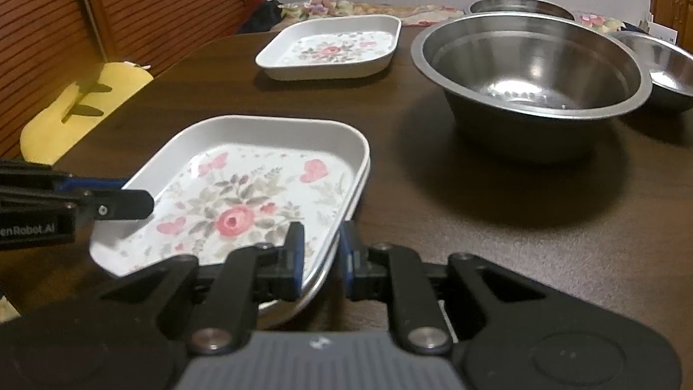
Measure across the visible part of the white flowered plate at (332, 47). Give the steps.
Physical span ≈ 15.1 cm
Edges: (262, 50), (396, 44)
Apparent span = sqrt((396 - 262)^2 + (50 - 44)^2) = 134 px
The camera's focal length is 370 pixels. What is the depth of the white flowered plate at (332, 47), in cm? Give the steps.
Distance = focal length * physical span / apparent span = 370 * 15.1 / 134 = 41.7 cm
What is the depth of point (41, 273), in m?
0.191
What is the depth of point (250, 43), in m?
0.521
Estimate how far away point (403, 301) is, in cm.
7.0
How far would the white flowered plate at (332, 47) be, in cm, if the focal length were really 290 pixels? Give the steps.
Distance = focal length * physical span / apparent span = 290 * 15.1 / 134 = 32.7 cm
